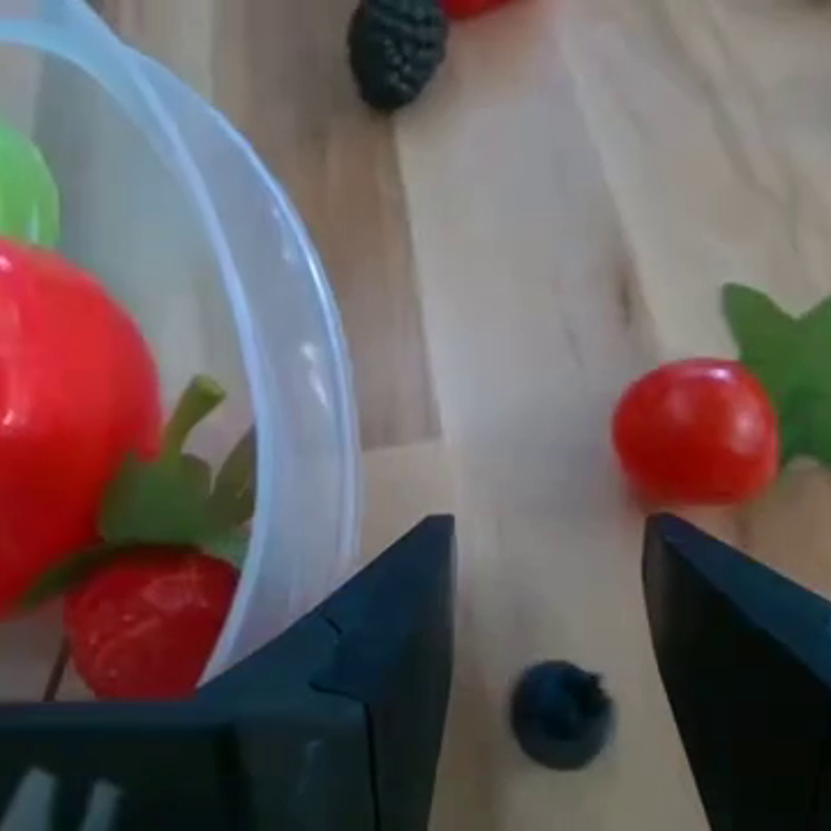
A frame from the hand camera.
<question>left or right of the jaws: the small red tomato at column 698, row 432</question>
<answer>Hmm, right.</answer>
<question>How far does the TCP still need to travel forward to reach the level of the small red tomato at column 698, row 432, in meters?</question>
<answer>0.011 m more.</answer>
